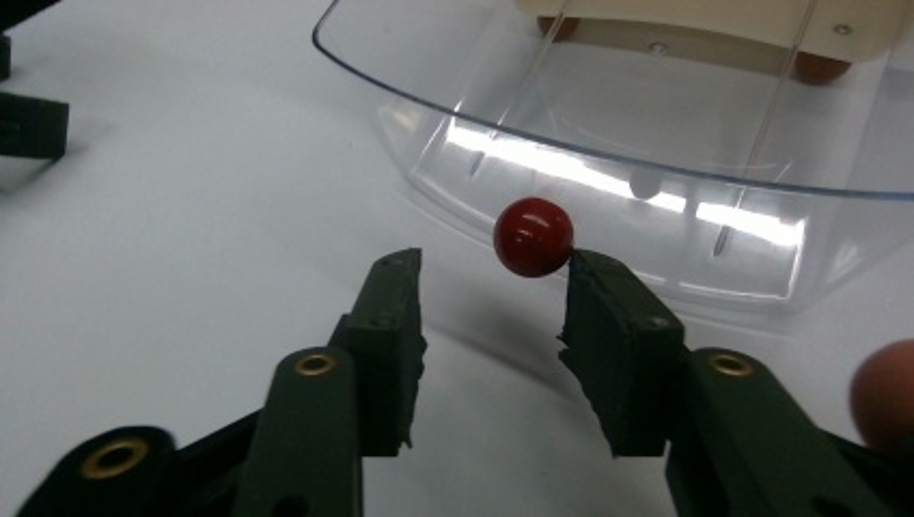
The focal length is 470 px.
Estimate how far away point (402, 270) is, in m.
0.09
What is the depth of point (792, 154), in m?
0.14
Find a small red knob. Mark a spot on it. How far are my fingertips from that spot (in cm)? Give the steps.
Where the fingertips would meet: at (493, 285), depth ≈ 11.2 cm
Small red knob: at (533, 235), depth ≈ 9.9 cm
Ahead = object depth - fingertip depth = 9.9 - 11.2 = -1.3 cm
Right of the fingertips ≈ 0.7 cm
Down from the fingertips ≈ -1.1 cm
Distance = sqrt(ahead^2 + right^2 + down^2) = sqrt((-1.3)^2 + 0.7^2 + (-1.1)^2) = 1.8 cm
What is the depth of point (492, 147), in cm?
16.5
